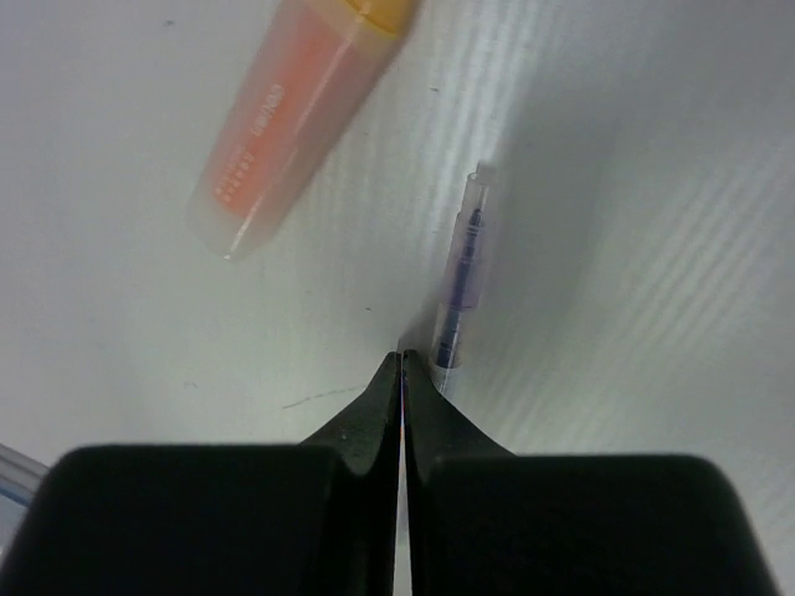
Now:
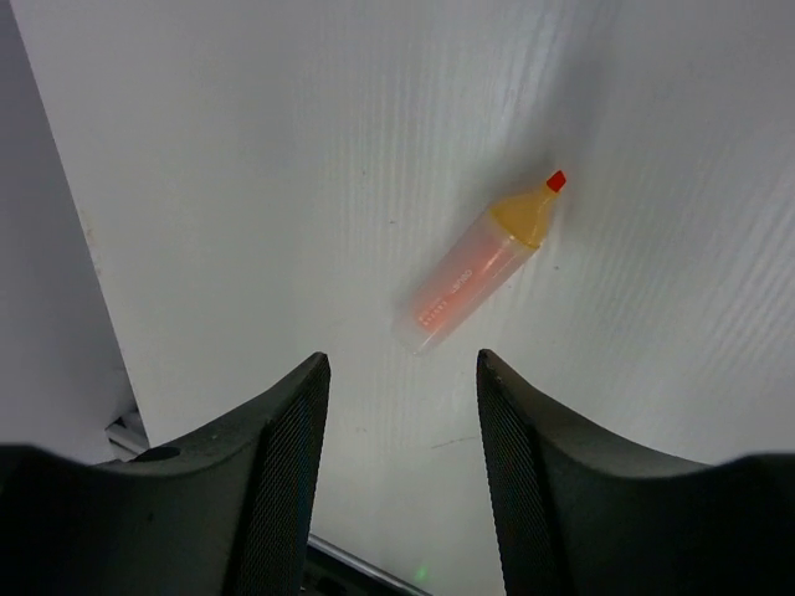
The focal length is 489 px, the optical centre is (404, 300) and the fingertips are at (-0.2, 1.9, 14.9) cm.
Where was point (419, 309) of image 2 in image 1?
[217, 176]
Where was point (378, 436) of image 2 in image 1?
[213, 393]
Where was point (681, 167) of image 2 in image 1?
out of view
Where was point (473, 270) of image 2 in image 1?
[287, 85]
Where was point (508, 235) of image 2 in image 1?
[348, 13]
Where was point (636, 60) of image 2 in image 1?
out of view
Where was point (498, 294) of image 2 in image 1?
[356, 145]
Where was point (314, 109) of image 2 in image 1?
out of view
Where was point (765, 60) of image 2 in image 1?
out of view
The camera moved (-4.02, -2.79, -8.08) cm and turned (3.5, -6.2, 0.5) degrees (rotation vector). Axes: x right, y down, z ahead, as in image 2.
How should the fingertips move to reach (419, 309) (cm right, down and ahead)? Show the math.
In image 1: (217, 176)
Lens distortion: small
With the camera's turn undone = (217, 176) rotated by (-3.5, 6.2, -0.5) degrees = (277, 212)
Parallax in x = 277 - 419 = -142 px
Pixels from centre = 277 - 404 = -127 px
Depth = (focal length × move right - pixels from centre × move ahead) / parallax = (489 × (-4.02) - (-127) × (-8.08)) / (-142) = (-1965.78 - 1026.16) / (-142) = -2991.94 / (-142) = 21.1 cm
Right of the camera = (x - centre x) × depth / focal length = (419 - 404) × 21.1 / 489 = 0.6 cm
Down from the camera = (y - centre y) × depth / focal length = (309 - 300) × 21.1 / 489 = 0.4 cm
Offset = (right, down, depth) - fingertips = (0.6, 0.4, 21.1) - (-0.2, 1.9, 14.9) = (0.8, -1.5, 6.2) cm
If I closed now, would that point be between the fingertips? no
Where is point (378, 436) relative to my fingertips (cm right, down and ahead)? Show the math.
In image 1: (213, 393)
Lens distortion: small
With the camera's turn undone = (213, 393) rotated by (-3.5, 6.2, -0.5) degrees = (271, 422)
Parallax in x = 271 - 378 = -107 px
Pixels from centre = 271 - 404 = -133 px
Depth = (focal length × move right - pixels from centre × move ahead) / parallax = (489 × (-4.02) - (-133) × (-8.08)) / (-107) = (-1965.78 - 1074.64) / (-107) = -3040.42 / (-107) = 28.4 cm
Right of the camera = (x - centre x) × depth / focal length = (378 - 404) × 28.4 / 489 = -1.5 cm
Down from the camera = (y - centre y) × depth / focal length = (436 - 300) × 28.4 / 489 = 7.9 cm
Offset = (right, down, depth) - fingertips = (-1.5, 7.9, 28.4) - (-0.2, 1.9, 14.9) = (-1.3, 6.0, 13.5) cm
If I closed now, would that point be between the fingertips? no
